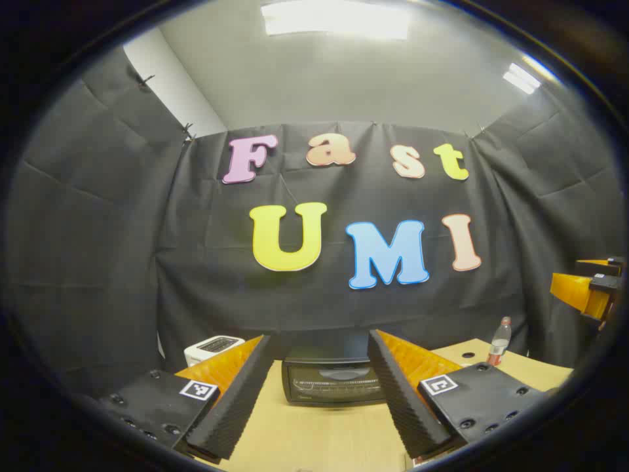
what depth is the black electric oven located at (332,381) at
Approximately 0.410 meters.
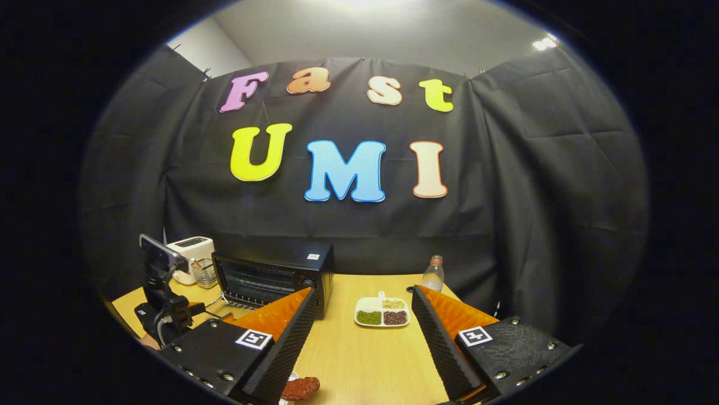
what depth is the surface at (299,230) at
Approximately 0.825 meters.
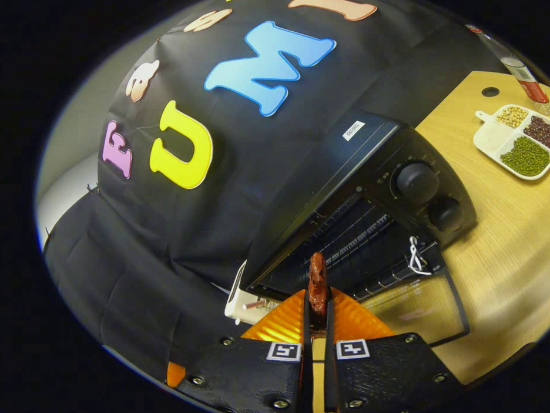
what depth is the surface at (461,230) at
Approximately 0.142 meters.
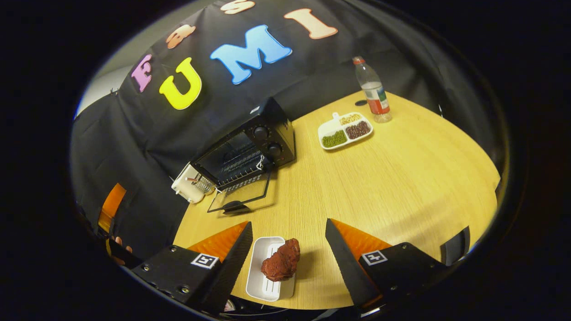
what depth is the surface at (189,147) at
Approximately 0.868 meters.
